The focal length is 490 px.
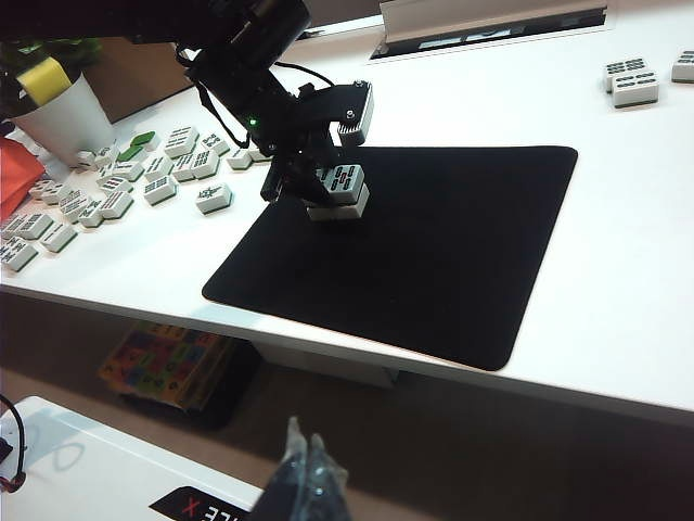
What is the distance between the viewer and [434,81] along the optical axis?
0.749 meters

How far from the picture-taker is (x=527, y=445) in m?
1.003

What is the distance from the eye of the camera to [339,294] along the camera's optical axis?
1.669 ft

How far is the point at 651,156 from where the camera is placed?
49.5 cm

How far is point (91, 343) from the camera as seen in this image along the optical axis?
66.95 inches

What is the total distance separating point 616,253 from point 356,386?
892 mm

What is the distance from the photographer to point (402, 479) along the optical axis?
1.039 meters

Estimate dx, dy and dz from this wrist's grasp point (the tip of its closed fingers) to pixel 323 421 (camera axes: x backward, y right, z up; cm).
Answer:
(-109.9, -6.3, -35.6)

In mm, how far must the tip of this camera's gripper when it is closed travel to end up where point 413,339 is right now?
353

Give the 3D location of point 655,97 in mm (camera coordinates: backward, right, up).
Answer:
(-545, 333, 178)

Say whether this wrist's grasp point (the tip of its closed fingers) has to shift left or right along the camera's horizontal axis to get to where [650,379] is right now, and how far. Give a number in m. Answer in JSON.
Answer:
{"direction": "right", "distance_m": 0.220}

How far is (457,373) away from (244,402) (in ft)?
3.326

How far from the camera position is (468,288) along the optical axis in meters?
0.457

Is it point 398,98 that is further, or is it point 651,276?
point 398,98

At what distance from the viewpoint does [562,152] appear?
1.775 ft

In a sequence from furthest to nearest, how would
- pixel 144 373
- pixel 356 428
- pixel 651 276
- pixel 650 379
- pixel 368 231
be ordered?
pixel 144 373 → pixel 356 428 → pixel 368 231 → pixel 651 276 → pixel 650 379

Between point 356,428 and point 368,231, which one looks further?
point 356,428

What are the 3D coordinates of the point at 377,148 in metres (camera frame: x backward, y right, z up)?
(-0.672, 0.034, 0.151)

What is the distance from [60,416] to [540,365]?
1.830 ft

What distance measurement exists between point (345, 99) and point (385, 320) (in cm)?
21.4

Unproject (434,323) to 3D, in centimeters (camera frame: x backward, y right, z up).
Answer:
(-44.5, 7.3, -5.9)

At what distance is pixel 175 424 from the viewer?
1.340 meters

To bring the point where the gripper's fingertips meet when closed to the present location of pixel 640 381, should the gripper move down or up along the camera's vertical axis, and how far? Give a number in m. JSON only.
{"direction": "down", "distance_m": 0.050}

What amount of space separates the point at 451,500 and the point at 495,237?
70.0 cm

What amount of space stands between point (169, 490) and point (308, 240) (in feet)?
0.968

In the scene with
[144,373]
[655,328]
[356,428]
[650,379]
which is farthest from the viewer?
[144,373]

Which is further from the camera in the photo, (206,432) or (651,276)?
(206,432)
